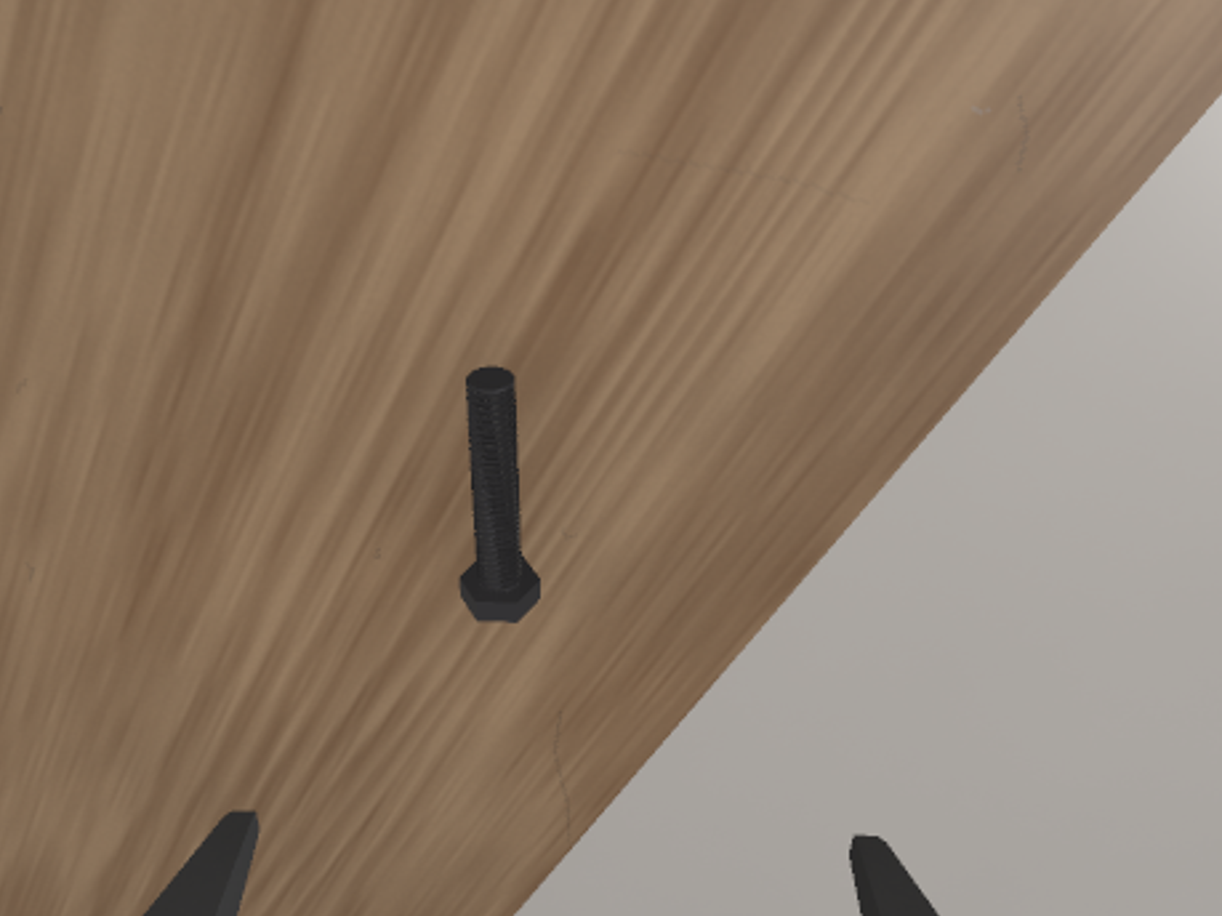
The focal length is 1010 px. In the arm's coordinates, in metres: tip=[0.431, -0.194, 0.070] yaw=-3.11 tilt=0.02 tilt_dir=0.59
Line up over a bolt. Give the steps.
Bolt: at (496, 504)
Where the gripper would land: (560, 664)
Gap right in the image: about -0.008 m
Gap up in the image: about 0.034 m
Image right, in the arm's axes = (cos(yaw), sin(yaw)) = (cos(-3.11), sin(-3.11)) = (-1.000, -0.032)
Image up, in the arm's axes = (-sin(yaw), cos(yaw)) = (0.032, -1.000)
Move = gap right * image right + gap up * image up = -0.008 * (-1.000, -0.032) + 0.034 * (0.032, -1.000) = (0.009, -0.034) m
New position = tip + move = (0.431, -0.194) + (0.009, -0.034) = (0.440, -0.228) m
Distance to move = sqrt(0.009^2 + (-0.034)^2) = 0.035 m
Lined up before moving (within 0.02 m)? 0.035 >= 0.02, so no
